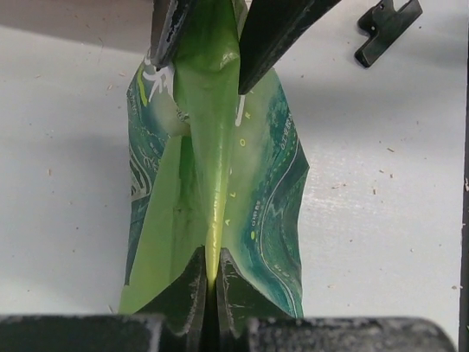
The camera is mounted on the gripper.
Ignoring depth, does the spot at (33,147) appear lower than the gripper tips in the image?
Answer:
No.
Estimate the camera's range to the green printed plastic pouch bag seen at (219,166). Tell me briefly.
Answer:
Approximately 0.13 metres.
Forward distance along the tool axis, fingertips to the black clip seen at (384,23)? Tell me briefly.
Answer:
Around 0.31 metres forward.
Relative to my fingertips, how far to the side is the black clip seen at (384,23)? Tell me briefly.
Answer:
Best guess: 0.19 metres right.
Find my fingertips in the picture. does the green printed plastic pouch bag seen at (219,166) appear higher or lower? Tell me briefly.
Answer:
The green printed plastic pouch bag seen at (219,166) is higher in the picture.
